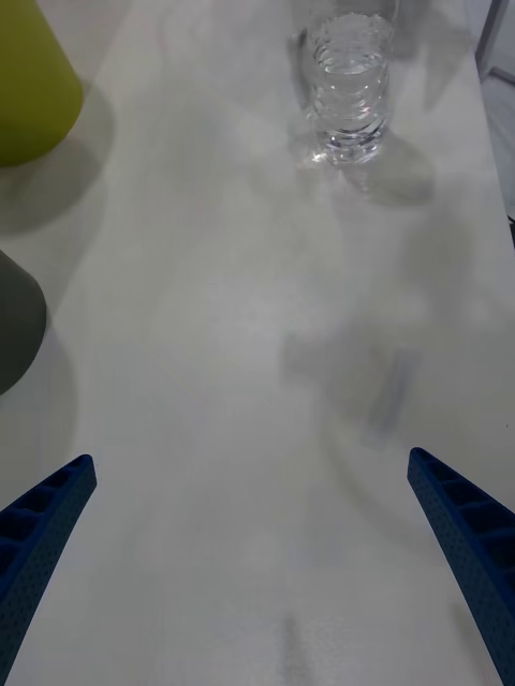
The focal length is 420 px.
Range to the spot at pixel (306,243)?
Answer:
roughly 38.3 cm
Let me know the depth of the bottle at (349,85).
Answer:
roughly 32.1 cm
Is the spot at pixel (158,552) less than 60 cm from the camera?
Answer:
yep
Determine whether the spot at pixel (161,546) or the spot at pixel (121,2) is closer to the camera.
Answer:
the spot at pixel (161,546)
Camera distance of the spot at pixel (156,587)?
Answer:
roughly 31.7 cm
What's the range from the camera to the spot at pixel (373,401)?
Answer:
roughly 32.7 cm
Give the depth of the spot at pixel (133,624) relative to the camera.
Answer:
roughly 31.1 cm
What's the as-the-crow-flies distance from the spot at pixel (133,624) to the bottle at (349,85)?
Answer:
roughly 44.0 cm
